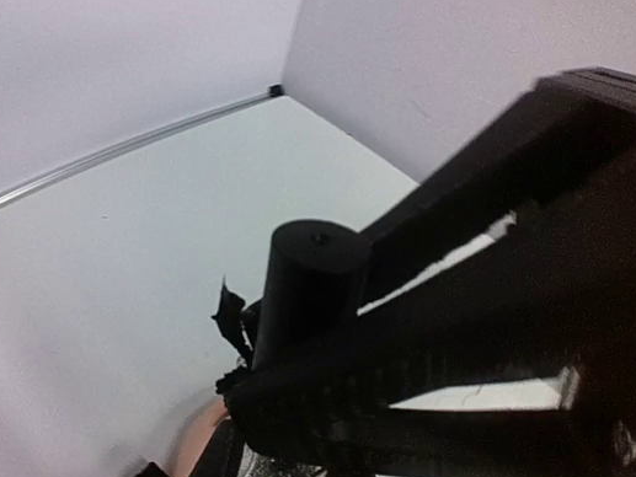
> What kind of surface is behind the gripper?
A plain, pale flat surface
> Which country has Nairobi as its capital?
Nairobi is the capital of Kenya.
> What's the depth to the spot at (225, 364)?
approximately 40.8 centimetres
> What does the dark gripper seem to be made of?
Black plastic
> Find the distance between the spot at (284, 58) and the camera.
approximately 81.6 centimetres
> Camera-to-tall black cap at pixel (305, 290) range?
approximately 5.8 centimetres
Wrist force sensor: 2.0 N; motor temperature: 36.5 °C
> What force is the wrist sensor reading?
2.0 N
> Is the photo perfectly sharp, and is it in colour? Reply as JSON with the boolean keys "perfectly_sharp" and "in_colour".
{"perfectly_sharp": false, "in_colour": true}
